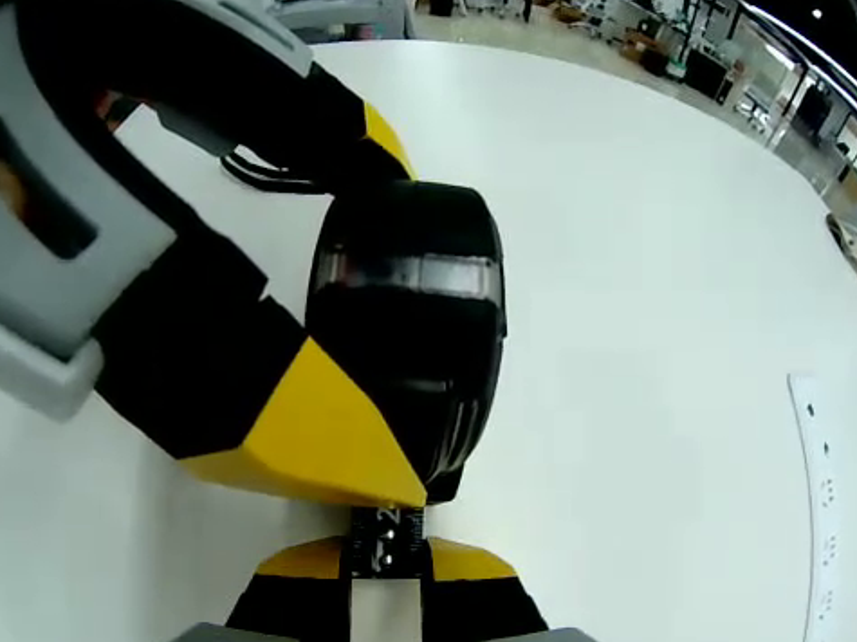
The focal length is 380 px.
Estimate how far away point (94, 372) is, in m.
0.033
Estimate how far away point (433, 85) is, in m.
0.277
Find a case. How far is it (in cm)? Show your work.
Location: (408, 321)
Opposite edges: (308, 316), (501, 352)
Span in pixels = sqrt((501 - 308)**2 + (352 - 316)**2) = 196 px
Physical span ~ 3.9 cm
Depth = focal length * physical span / span in pixels = 380 * 3.9 / 196 = 7.6 cm
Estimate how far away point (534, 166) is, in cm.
22.0
